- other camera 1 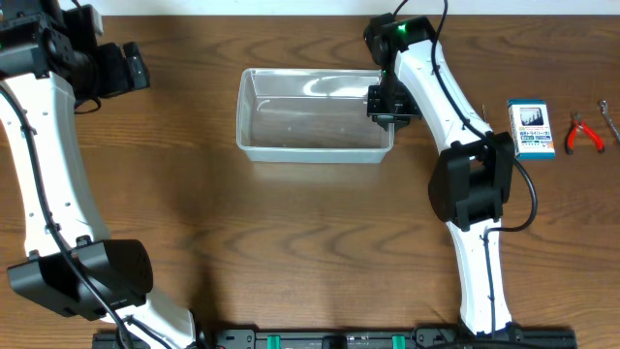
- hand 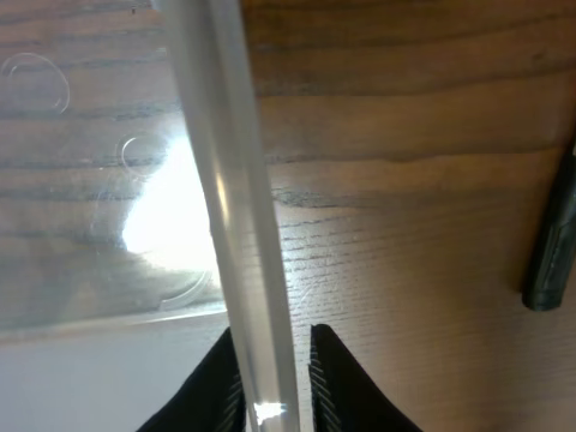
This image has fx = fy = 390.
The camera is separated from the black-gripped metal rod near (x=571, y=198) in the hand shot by 16 cm.
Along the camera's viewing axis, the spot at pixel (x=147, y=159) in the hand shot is 14 cm out.
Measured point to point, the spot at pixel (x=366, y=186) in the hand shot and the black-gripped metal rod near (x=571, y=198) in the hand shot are 8 cm apart.
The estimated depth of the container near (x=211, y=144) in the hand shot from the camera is 14 cm.
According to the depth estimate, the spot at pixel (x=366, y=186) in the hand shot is 16 cm from the camera.
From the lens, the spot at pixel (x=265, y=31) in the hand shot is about 12 cm away.
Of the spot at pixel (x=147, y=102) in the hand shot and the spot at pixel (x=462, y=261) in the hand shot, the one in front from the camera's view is the spot at pixel (x=147, y=102) in the hand shot.
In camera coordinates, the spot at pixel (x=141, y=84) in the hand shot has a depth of 13 cm.
